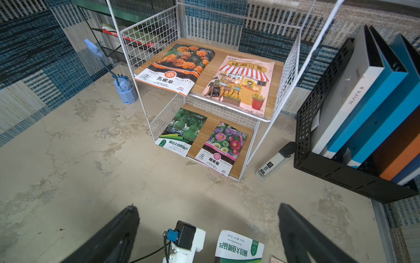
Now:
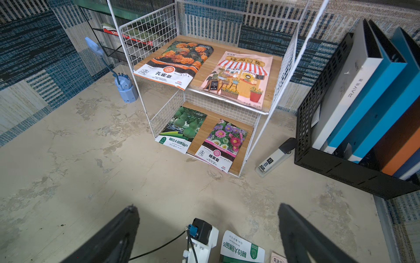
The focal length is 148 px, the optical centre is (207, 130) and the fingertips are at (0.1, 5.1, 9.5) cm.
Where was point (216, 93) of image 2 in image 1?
[218, 99]
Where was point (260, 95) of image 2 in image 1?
[262, 102]
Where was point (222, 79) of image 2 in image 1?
[224, 85]
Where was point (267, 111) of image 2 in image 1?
[269, 118]
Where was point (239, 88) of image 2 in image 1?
[241, 94]
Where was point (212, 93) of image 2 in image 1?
[214, 100]
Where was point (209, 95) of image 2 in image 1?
[210, 101]
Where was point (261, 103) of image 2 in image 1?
[263, 111]
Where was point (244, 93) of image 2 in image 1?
[246, 100]
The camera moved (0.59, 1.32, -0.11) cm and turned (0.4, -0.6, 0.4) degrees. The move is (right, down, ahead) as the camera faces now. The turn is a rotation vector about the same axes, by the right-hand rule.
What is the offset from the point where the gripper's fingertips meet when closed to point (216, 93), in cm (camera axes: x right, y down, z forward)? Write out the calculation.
In image 1: (218, 99)
Lens distortion: small
Corrected for the turn = (218, 99) rotated by (-0.4, 0.6, -0.4) degrees = (219, 100)
Disparity in y = 100 − 93 = 7 px, too small to triangulate
Depth by eye ≈ 26.6 cm
Right of the camera ≈ 1.6 cm
Down from the camera ≈ -6.3 cm
From the fingertips = (right, down, depth) − fingertips = (1.6, -6.3, 26.6) − (0.1, 5.1, 9.5) = (1.5, -11.4, 17.1) cm
Would the fingertips close on that exact spot? no
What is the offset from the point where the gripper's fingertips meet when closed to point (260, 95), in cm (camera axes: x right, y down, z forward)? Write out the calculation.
In image 1: (262, 102)
Lens distortion: small
Corrected for the turn = (262, 102) rotated by (-0.4, 0.6, -0.4) degrees = (264, 103)
Disparity in y = 103 − 95 = 8 px, too small to triangulate
Depth by eye ≈ 26.6 cm
Right of the camera ≈ 9.6 cm
Down from the camera ≈ -5.9 cm
From the fingertips = (right, down, depth) − fingertips = (9.6, -5.9, 26.6) − (0.1, 5.1, 9.5) = (9.5, -11.0, 17.1) cm
Would the fingertips close on that exact spot? no
